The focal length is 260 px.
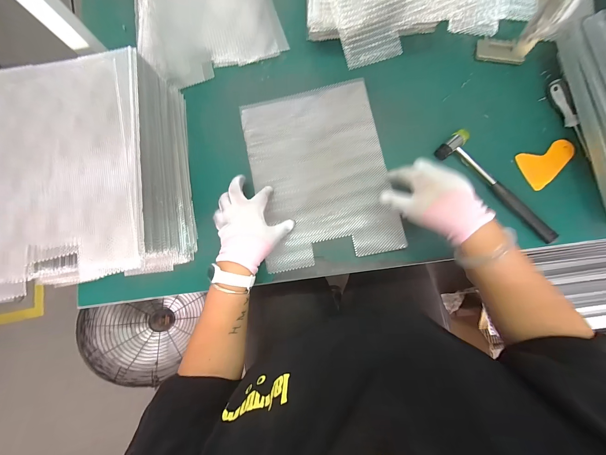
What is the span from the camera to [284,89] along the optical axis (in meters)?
0.529

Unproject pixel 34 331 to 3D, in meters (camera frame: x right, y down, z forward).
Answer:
(-1.326, 0.512, 1.269)

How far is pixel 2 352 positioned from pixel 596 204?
7.192ft

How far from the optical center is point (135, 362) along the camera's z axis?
2.770ft

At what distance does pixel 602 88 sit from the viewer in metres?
0.380

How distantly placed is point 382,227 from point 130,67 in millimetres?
483

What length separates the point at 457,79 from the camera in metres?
0.493

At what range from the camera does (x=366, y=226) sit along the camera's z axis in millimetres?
467

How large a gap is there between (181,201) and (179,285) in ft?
0.817

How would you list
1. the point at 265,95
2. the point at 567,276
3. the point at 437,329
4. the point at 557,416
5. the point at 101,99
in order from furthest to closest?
the point at 567,276, the point at 265,95, the point at 101,99, the point at 437,329, the point at 557,416

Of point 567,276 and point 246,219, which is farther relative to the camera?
point 567,276

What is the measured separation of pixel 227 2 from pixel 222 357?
27.48 inches

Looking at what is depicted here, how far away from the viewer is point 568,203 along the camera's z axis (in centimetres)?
45.8

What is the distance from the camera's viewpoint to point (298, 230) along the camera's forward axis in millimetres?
474

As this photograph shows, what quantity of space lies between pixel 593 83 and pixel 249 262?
58.6cm

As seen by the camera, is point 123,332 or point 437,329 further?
point 123,332

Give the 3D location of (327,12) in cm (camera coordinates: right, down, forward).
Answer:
(4.1, -36.2, 43.3)

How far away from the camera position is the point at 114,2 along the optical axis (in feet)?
1.873

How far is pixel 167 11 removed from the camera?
1.805 ft

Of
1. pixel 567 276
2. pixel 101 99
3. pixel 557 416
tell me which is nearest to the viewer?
pixel 557 416

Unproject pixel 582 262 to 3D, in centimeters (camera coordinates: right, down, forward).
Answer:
(76.4, 9.4, 70.2)

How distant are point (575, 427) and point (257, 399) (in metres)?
0.261

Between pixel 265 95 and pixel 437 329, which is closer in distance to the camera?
pixel 437 329
